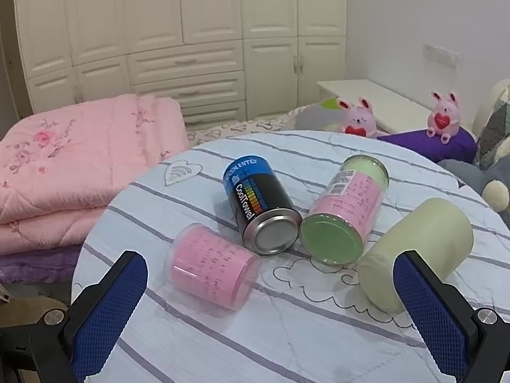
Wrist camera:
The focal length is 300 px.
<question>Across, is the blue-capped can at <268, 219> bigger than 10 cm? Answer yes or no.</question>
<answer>No</answer>
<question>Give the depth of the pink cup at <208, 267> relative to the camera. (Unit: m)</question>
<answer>0.234 m</answer>
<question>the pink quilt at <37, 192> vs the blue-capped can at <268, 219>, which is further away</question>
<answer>The pink quilt</answer>
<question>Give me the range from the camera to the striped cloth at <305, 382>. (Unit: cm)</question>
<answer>18.4 cm</answer>
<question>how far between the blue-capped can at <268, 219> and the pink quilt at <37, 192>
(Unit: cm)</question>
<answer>75.9 cm</answer>
